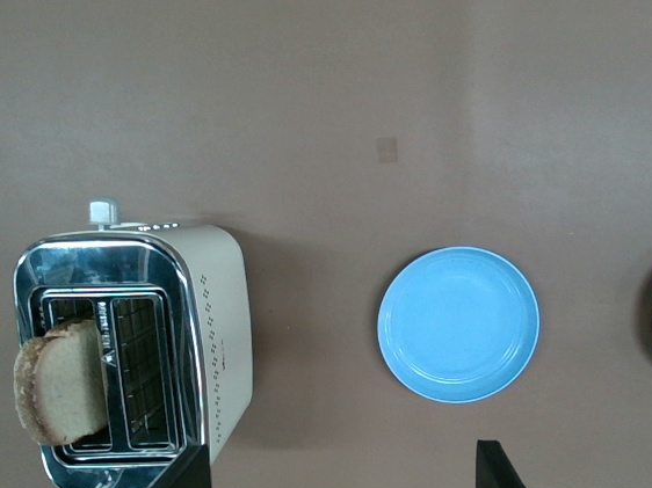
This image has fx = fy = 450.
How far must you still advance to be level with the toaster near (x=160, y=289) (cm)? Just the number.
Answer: 21
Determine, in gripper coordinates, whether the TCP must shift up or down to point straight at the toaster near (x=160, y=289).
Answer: up
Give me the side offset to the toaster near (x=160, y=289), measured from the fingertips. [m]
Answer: left: 0.17
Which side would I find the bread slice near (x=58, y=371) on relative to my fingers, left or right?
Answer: left
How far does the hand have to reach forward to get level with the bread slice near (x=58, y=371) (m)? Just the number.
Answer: 0.20
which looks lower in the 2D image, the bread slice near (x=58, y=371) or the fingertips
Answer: the fingertips
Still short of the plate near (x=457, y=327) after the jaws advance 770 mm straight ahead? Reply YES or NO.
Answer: NO
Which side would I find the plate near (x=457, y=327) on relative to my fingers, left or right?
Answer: right
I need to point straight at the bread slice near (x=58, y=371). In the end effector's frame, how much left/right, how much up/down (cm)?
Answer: left: 25, down: 3
